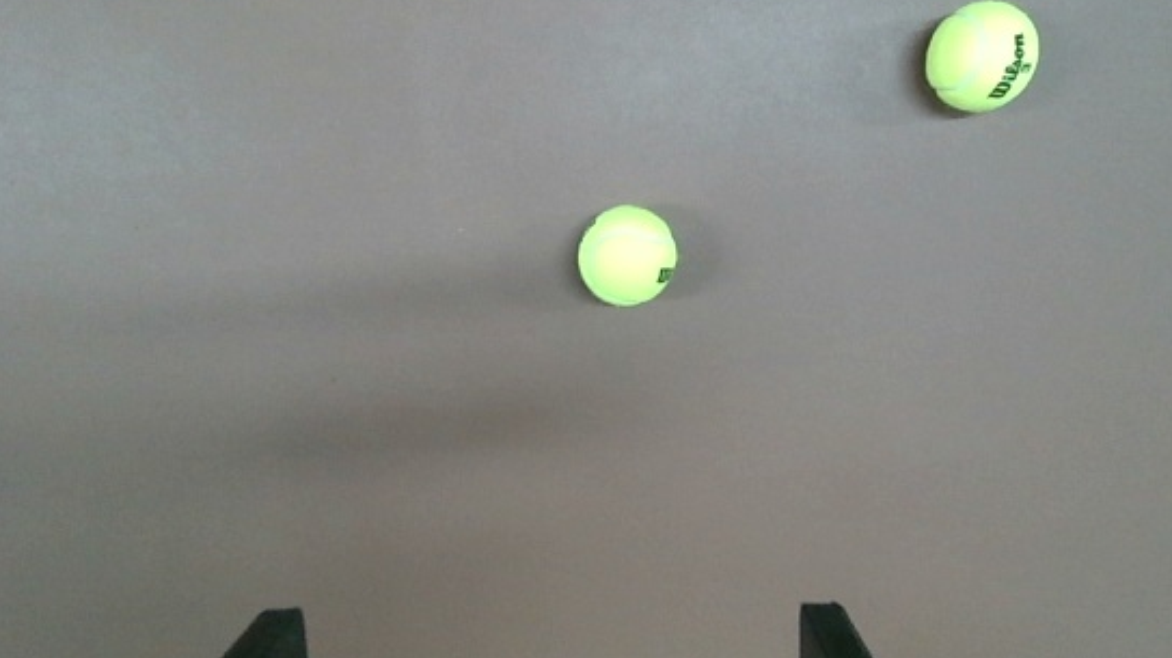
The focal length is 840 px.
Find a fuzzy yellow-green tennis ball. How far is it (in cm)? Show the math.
Location: (985, 48)
Endpoints: (983, 1), (983, 111)
Apparent span = 111 - 1 = 110 px
Physical span ≈ 6.9 cm
Depth = focal length * physical span / apparent span = 840 * 6.9 / 110 = 52.7 cm
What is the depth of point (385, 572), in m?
0.663
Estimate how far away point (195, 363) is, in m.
0.632
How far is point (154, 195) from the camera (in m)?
0.607
